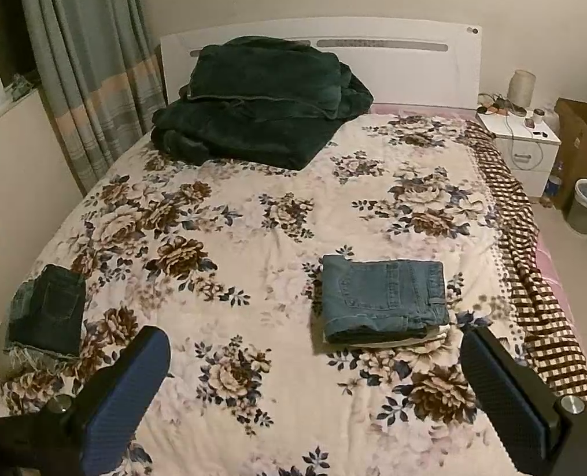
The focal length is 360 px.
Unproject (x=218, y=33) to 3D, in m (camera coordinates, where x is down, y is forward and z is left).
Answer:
(-1.095, 1.647, 0.419)

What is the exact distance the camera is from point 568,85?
148.4 centimetres

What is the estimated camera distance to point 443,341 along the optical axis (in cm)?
73.7

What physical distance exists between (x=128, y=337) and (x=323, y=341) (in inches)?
19.50

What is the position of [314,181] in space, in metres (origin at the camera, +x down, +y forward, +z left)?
(-0.201, 1.240, -0.073)

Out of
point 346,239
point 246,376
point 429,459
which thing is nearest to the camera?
point 429,459

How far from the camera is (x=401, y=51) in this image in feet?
5.089

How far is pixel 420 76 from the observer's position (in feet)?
5.290

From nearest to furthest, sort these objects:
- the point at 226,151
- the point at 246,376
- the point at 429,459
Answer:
1. the point at 429,459
2. the point at 246,376
3. the point at 226,151

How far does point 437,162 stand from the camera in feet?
4.171

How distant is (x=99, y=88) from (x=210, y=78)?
1.921ft

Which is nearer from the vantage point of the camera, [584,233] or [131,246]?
[131,246]

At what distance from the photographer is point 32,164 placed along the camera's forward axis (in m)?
1.180

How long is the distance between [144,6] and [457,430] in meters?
2.274

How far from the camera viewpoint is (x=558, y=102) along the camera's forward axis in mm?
1552

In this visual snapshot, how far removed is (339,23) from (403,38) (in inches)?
13.29

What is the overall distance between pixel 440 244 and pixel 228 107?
962mm

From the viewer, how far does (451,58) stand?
4.997 ft

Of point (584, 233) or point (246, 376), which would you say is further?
point (584, 233)

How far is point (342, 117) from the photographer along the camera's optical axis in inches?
59.61

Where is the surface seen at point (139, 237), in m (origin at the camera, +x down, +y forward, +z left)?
(0.003, 1.080, 0.503)

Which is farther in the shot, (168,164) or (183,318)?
(168,164)

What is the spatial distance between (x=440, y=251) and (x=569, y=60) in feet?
5.355
